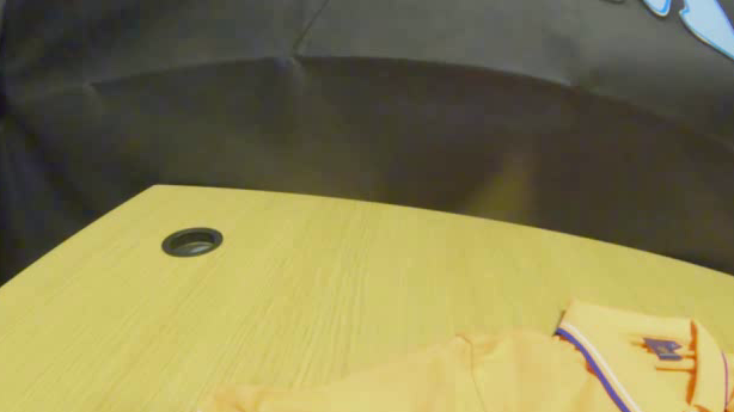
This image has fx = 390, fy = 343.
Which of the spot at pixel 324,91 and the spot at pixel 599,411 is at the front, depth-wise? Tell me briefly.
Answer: Looks like the spot at pixel 599,411.
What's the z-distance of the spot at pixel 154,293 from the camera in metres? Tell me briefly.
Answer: Estimated at 0.22 m.
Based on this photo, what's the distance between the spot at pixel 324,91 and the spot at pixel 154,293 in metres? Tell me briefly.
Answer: I'd say 0.31 m.
